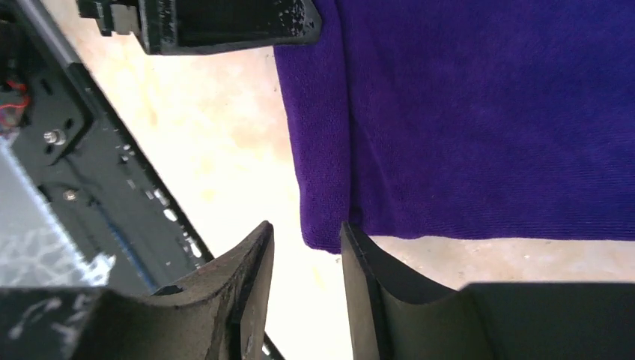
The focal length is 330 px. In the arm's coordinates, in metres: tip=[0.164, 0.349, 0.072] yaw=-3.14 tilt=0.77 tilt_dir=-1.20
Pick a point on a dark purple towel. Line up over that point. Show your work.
Dark purple towel: pixel (459, 99)
Spot straight below the gripper: (329, 210)
Offset right in the image: about 0.063 m
Offset up in the image: about 0.060 m
Image right, in the arm's axes = (cos(yaw), sin(yaw)) = (cos(-3.14), sin(-3.14)) = (-1.000, -0.002)
Image up, in the arm's axes = (-sin(yaw), cos(yaw)) = (0.002, -1.000)
Move = offset right * image right + offset up * image up = 0.063 * (-1.000, -0.002) + 0.060 * (0.002, -1.000) = (-0.063, -0.060) m
Target = tip + move = (0.164, 0.349) + (-0.063, -0.060) = (0.101, 0.289) m
Distance to move = sqrt((-0.063)^2 + (-0.060)^2) = 0.087 m
Lined up already (within 0.02 m)? 0.087 >= 0.02, so no
